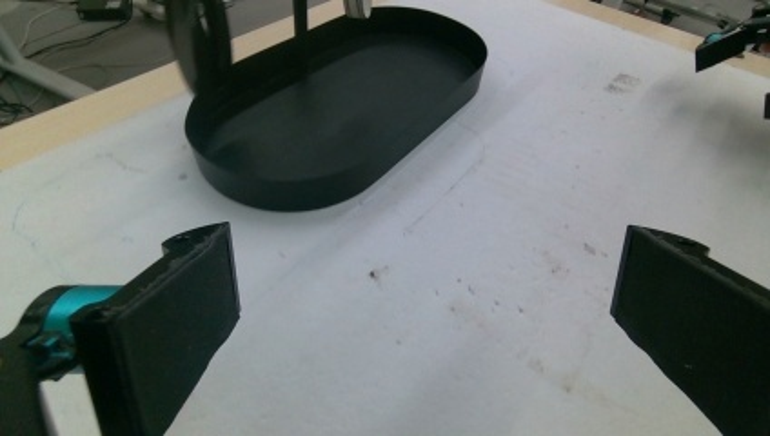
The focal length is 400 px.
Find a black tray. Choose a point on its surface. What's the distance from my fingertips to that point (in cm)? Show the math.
Where the fingertips would meet: at (418, 244), depth ≈ 11.4 cm
Black tray: at (309, 115), depth ≈ 33.5 cm
Forward = object depth − fingertip depth = 33.5 − 11.4 = 22.1 cm
Right of the fingertips ≈ -7.4 cm
Down from the fingertips ≈ -9.5 cm
Straight-line distance = √(forward² + right² + down²) = √(22.1² + (-7.4)² + (-9.5)²) = 25.2 cm
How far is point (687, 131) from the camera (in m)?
0.363
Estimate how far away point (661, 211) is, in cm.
29.2
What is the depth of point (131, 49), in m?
1.579
